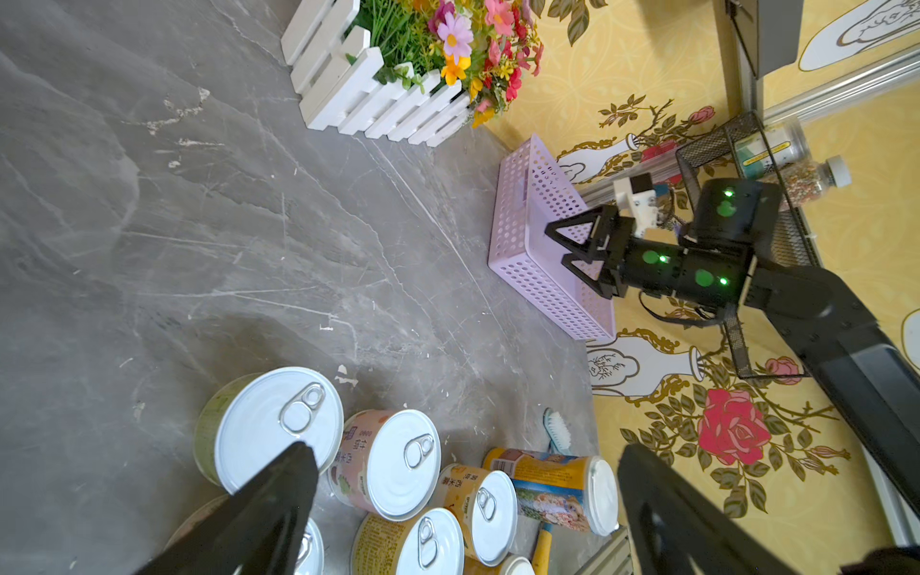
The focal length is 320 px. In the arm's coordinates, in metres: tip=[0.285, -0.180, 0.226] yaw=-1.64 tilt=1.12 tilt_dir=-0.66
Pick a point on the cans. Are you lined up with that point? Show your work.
Cans: pixel (398, 463)
Spot straight below the gripper: (264, 437)
Gap right in the picture ≈ 0.105 m
Gap up in the picture ≈ -0.022 m
Picture right, in the arm's axes = (cos(yaw), sin(yaw)) = (cos(-1.64), sin(-1.64)) = (-0.069, -0.998)
Picture up, in the arm's axes = (-sin(yaw), cos(yaw)) = (0.998, -0.069)
Move = gap right × picture right + gap up × picture up = 0.105 × (-0.069, -0.998) + (-0.022) × (0.998, -0.069) = (-0.029, -0.103) m
Target = tip + move = (0.285, -0.180) + (-0.029, -0.103) = (0.256, -0.283) m
Length of the move = √((-0.029)² + (-0.103)²) = 0.107 m
Lined up (within 0.02 m)? 0.107 ≥ 0.02, so no
